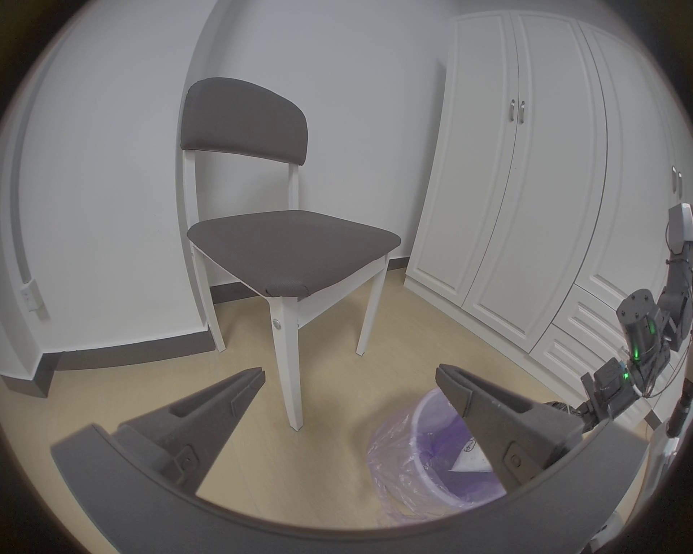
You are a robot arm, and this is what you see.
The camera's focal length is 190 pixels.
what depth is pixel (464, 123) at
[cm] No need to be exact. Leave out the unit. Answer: 63
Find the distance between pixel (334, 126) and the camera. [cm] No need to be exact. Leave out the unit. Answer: 69
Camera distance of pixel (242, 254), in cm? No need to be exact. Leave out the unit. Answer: 23
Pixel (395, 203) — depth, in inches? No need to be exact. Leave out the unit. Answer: 43
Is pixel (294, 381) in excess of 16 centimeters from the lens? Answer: Yes.
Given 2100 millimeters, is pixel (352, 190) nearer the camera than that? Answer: Yes.
